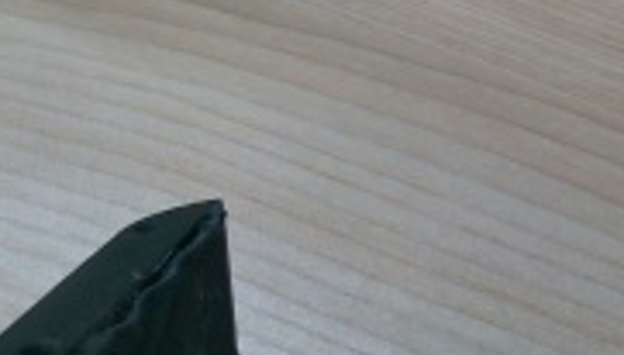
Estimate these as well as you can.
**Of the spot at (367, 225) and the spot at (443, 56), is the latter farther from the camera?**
yes

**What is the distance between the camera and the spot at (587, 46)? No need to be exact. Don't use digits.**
one hundred seventy millimetres

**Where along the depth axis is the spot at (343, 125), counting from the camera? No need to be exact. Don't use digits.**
one hundred sixty-five millimetres

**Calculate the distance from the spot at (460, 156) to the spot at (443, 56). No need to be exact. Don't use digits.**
twenty-nine millimetres

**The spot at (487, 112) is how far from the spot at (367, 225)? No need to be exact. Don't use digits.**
thirty-nine millimetres

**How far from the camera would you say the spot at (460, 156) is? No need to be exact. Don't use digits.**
one hundred fifty-seven millimetres

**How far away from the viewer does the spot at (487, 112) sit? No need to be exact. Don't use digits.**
one hundred sixty-three millimetres

